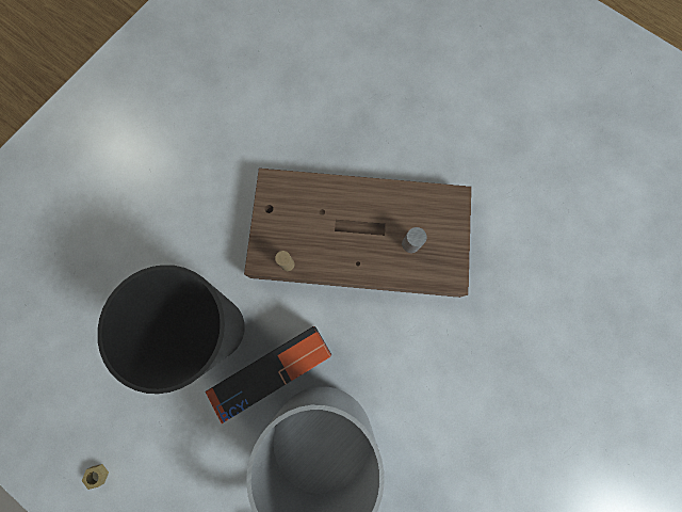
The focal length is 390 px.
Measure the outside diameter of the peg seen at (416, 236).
around 0.6 inches

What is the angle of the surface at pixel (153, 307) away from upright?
around 7 deg

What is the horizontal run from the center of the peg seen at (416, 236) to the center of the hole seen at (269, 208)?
around 5.3 inches

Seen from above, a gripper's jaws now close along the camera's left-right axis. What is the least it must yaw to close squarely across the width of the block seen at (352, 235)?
around 85 deg

